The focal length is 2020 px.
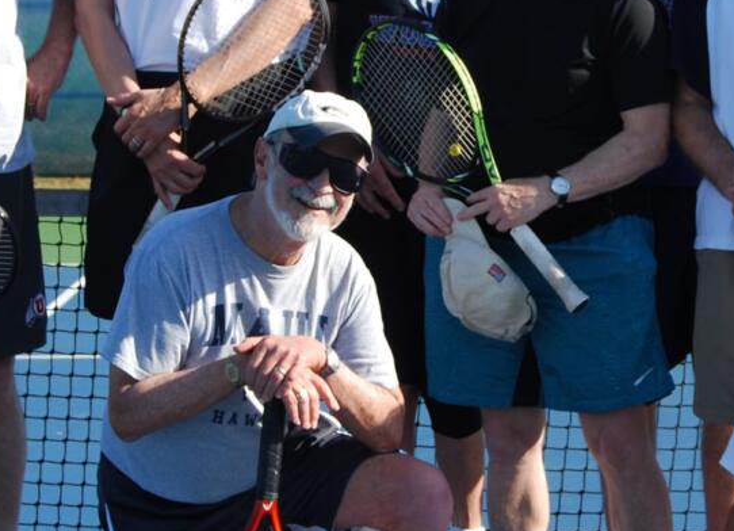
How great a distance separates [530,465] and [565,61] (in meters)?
0.89

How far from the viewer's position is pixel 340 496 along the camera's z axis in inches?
163

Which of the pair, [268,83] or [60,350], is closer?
[268,83]

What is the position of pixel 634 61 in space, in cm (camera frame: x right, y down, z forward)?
(57, -43, 430)

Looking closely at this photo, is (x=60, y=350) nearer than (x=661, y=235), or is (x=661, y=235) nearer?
(x=661, y=235)

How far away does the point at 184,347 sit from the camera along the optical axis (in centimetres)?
401

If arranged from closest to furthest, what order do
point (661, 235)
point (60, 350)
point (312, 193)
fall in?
point (312, 193) < point (661, 235) < point (60, 350)

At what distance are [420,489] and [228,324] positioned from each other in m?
0.51

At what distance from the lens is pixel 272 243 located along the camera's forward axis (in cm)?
402

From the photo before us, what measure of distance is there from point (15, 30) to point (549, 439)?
3.07 metres

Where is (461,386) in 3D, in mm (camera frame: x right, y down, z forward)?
(207, 266, 4441)

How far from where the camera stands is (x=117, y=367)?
399 centimetres

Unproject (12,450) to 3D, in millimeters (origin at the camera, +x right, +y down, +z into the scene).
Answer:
(-834, 435, 4793)

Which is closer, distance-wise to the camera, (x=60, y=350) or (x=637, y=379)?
(x=637, y=379)

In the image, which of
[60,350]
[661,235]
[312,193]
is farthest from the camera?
[60,350]

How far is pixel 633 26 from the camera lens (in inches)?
169

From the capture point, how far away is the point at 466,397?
14.6 ft

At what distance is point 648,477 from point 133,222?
1333mm

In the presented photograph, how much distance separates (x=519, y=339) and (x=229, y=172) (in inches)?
31.3

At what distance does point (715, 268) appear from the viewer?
4384mm

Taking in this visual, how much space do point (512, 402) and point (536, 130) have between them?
1.97 ft

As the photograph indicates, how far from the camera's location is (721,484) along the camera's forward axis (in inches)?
179

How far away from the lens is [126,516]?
4152mm
